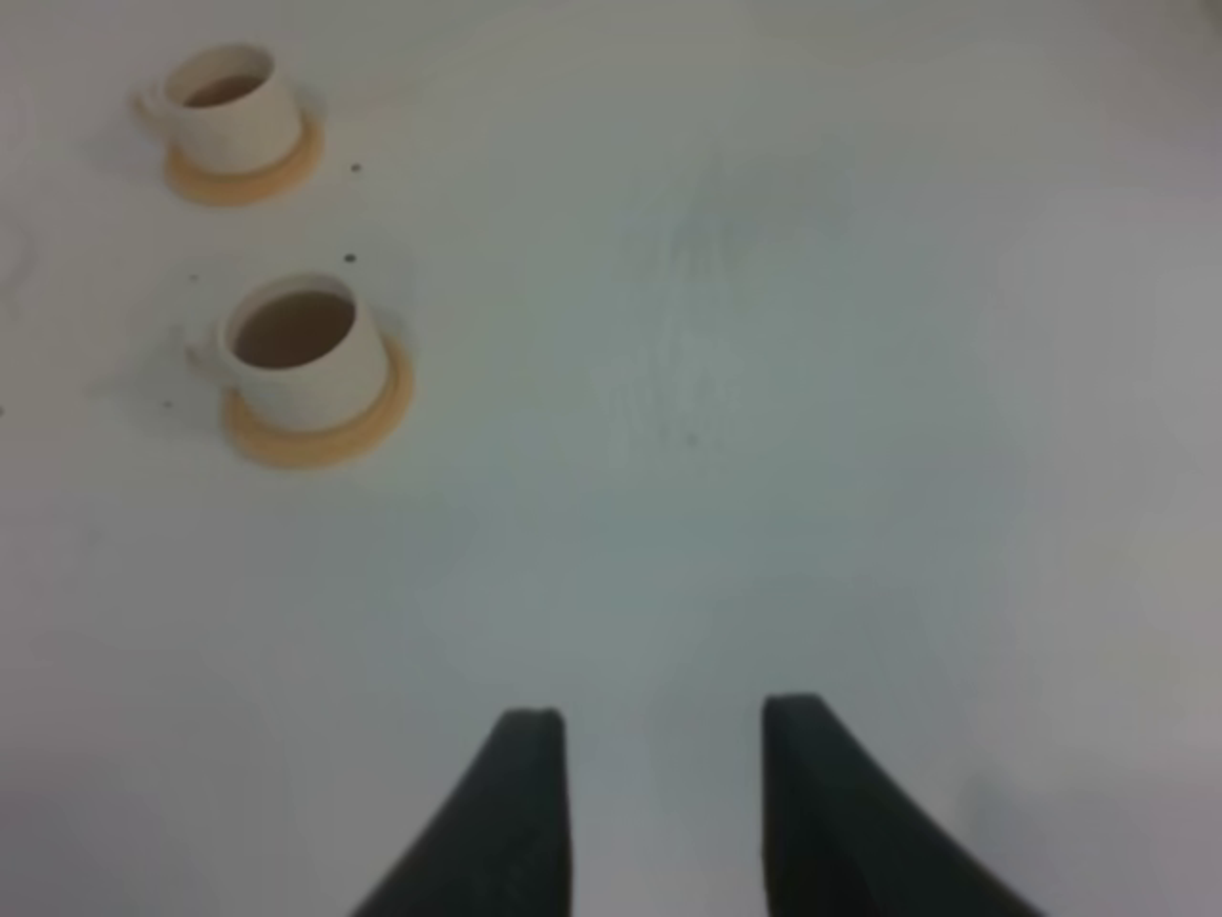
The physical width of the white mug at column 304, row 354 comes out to 59 mm.
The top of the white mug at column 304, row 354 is 47 mm above the table.
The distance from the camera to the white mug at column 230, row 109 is 542 mm.
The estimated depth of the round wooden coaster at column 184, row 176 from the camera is 581 mm.
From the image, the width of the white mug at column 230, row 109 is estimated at 61 mm.
